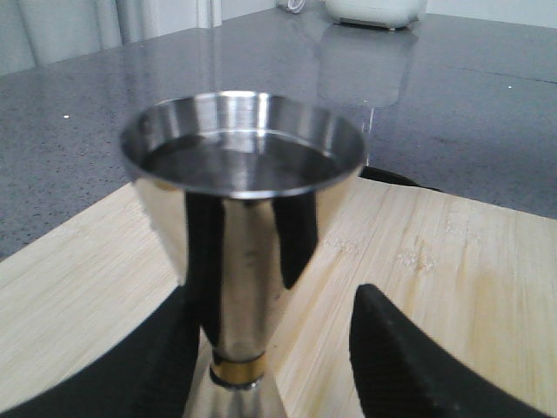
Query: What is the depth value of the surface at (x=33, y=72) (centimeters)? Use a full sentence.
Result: Seen from the camera, the surface at (x=33, y=72) lies at a depth of 53.5 cm.
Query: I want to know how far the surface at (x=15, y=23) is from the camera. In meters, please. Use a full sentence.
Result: The surface at (x=15, y=23) lies at roughly 0.523 m from the camera.
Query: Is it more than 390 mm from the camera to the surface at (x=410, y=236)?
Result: No
